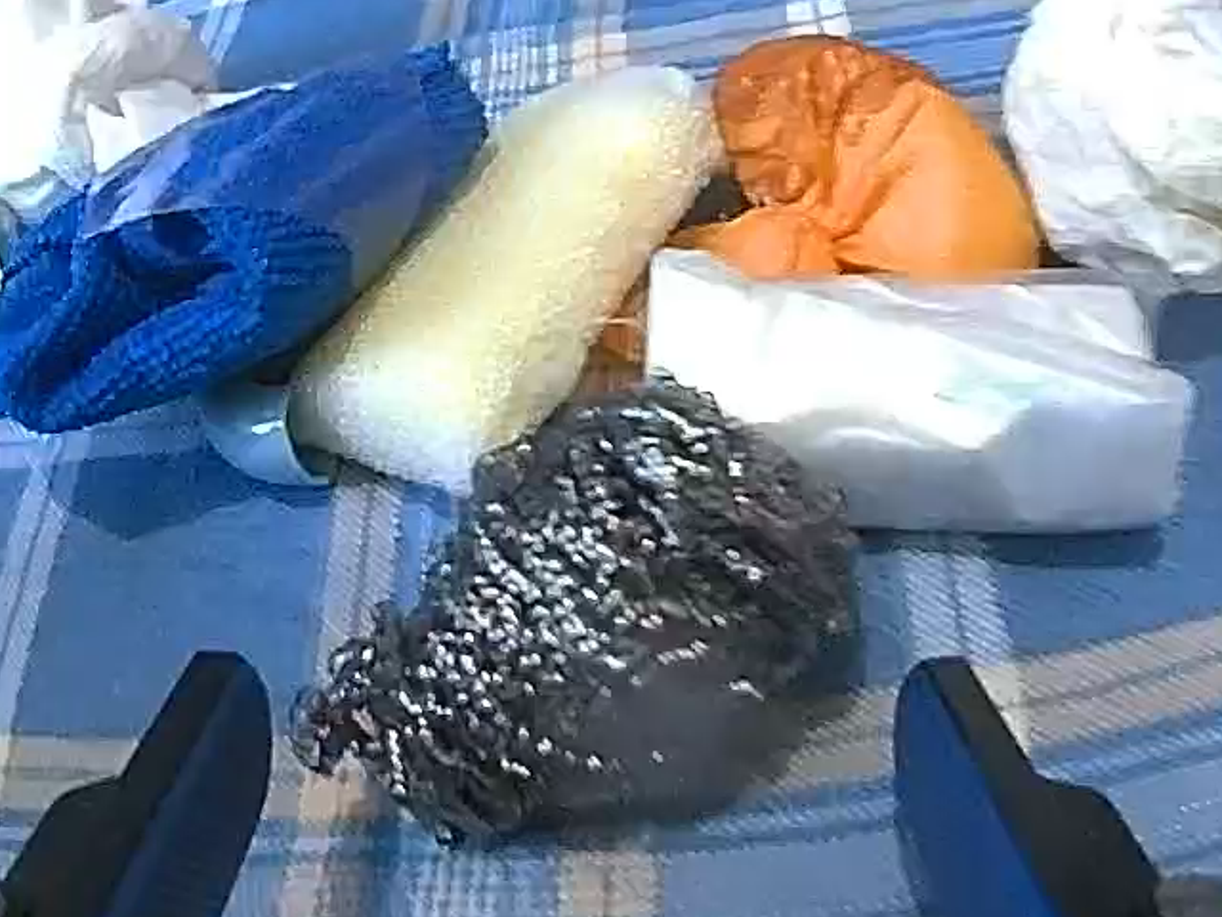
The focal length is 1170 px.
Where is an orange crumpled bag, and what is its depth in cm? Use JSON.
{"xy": [873, 161], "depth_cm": 17.8}
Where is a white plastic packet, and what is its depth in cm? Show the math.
Pixel: (930, 390)
Endpoints: (911, 534), (925, 284)
Span in pixels = sqrt((925 - 911)^2 + (534 - 284)^2) = 250 px
True span: about 3.3 cm
Depth = focal length * true span / span in pixels = 1170 * 3.3 / 250 = 15.4 cm
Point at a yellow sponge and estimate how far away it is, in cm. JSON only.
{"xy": [510, 276], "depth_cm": 17.2}
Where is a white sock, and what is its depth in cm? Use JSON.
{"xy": [81, 56], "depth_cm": 21.3}
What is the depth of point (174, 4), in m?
0.312
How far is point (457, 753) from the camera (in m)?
0.126
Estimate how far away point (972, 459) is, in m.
0.140
